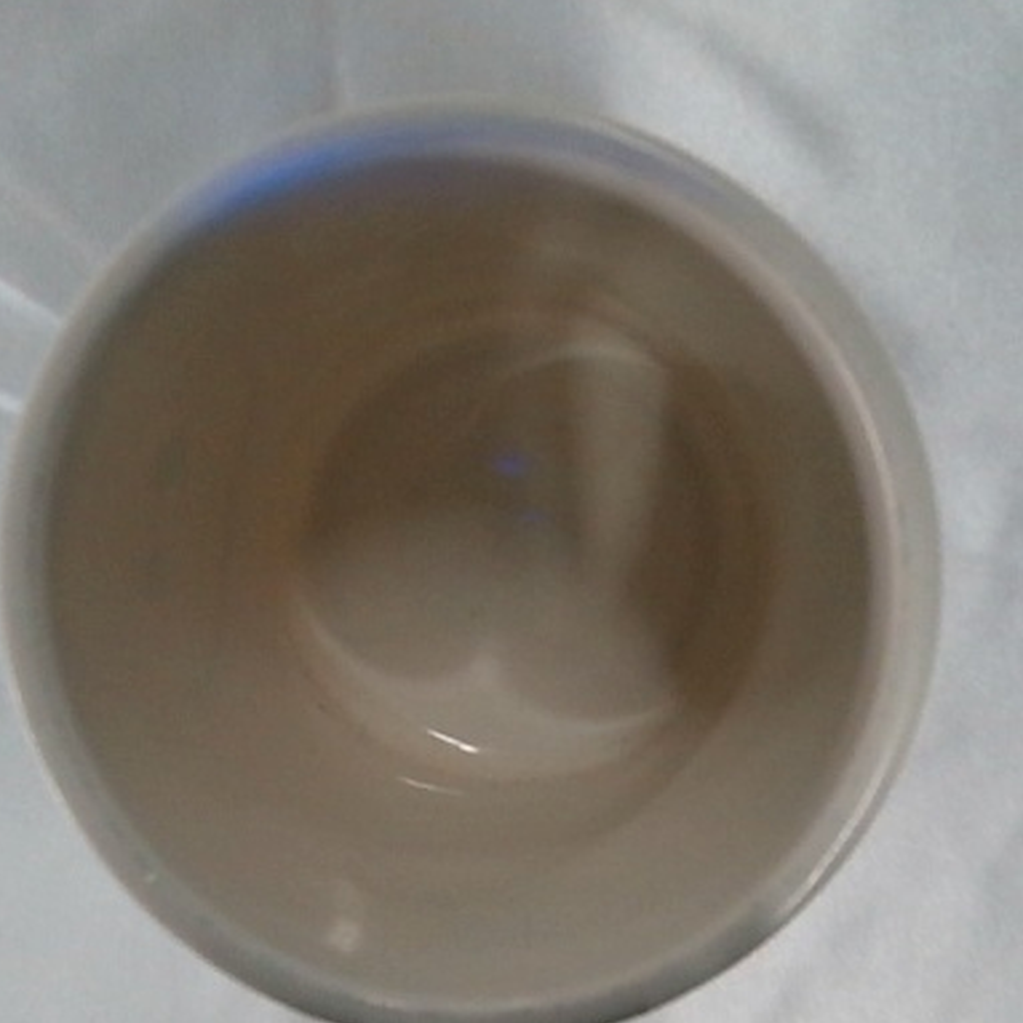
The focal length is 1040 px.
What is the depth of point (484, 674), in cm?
18.2
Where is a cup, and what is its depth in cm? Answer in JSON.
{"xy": [468, 514], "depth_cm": 18.0}
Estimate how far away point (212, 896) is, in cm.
10.6
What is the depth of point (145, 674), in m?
0.12
